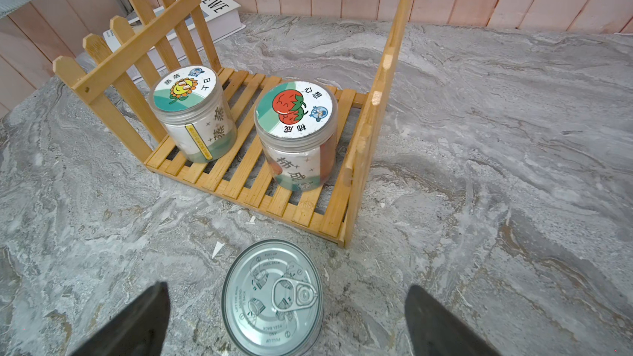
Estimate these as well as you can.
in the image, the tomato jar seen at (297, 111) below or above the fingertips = Above
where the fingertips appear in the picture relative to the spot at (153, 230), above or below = Below
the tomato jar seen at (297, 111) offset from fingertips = Right 1 centimetre; up 1 centimetre; forward 18 centimetres
